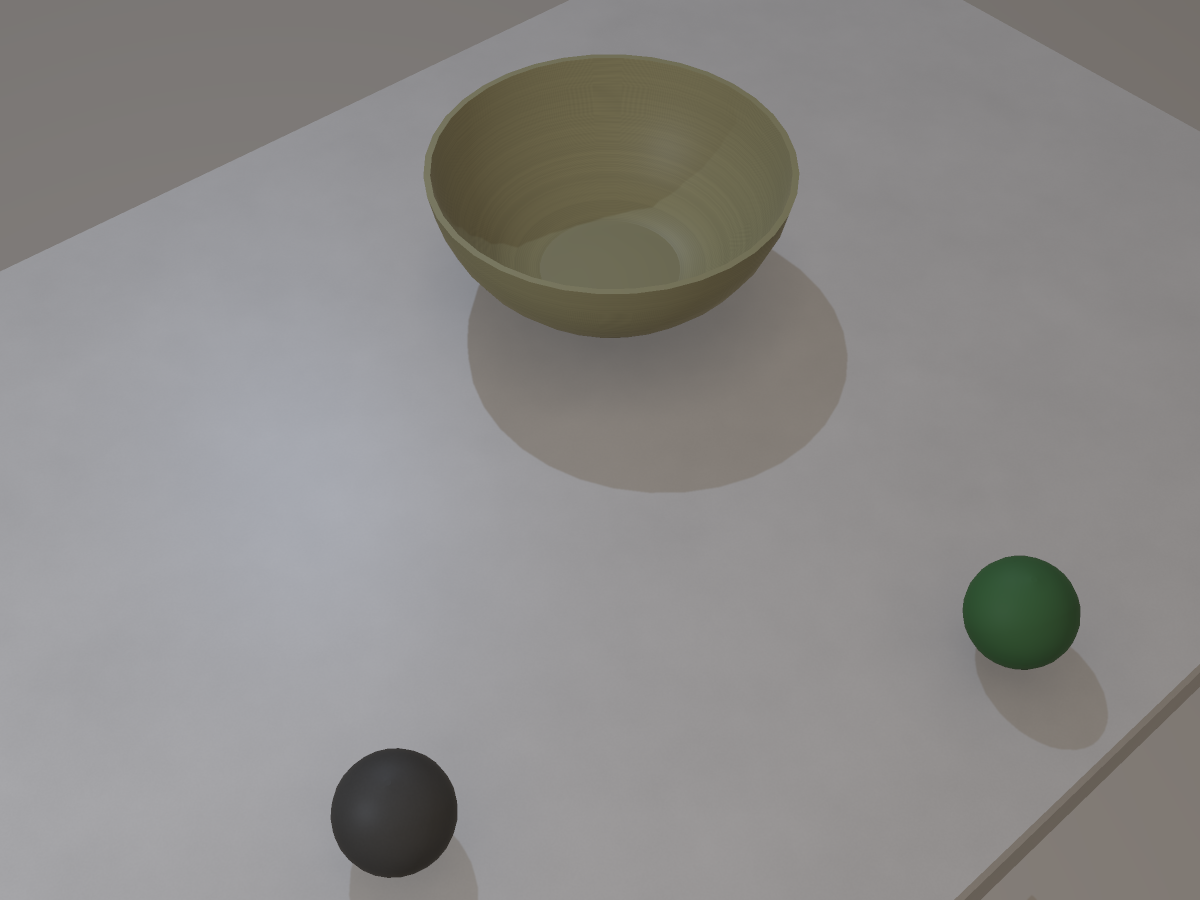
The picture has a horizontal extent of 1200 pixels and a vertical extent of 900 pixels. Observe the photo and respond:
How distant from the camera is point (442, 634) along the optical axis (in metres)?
0.567

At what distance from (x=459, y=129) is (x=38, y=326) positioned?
216 mm

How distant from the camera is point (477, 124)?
0.689 meters

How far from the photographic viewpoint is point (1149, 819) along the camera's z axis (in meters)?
1.304

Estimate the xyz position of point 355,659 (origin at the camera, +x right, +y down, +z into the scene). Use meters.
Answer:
(-0.094, 0.081, 0.559)

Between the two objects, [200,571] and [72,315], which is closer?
[200,571]

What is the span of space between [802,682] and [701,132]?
28.9cm

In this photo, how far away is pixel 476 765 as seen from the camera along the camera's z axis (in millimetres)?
530

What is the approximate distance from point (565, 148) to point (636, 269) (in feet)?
0.247

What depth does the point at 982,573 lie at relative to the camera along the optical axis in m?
0.546

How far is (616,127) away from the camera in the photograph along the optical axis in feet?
2.359

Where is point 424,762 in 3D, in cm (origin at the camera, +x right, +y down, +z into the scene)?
(-5.9, 10.5, 49.0)

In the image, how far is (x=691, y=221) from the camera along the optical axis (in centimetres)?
71.0

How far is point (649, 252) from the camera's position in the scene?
703 millimetres

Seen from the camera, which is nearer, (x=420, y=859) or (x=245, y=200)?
(x=420, y=859)

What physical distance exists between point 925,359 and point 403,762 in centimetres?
31.4
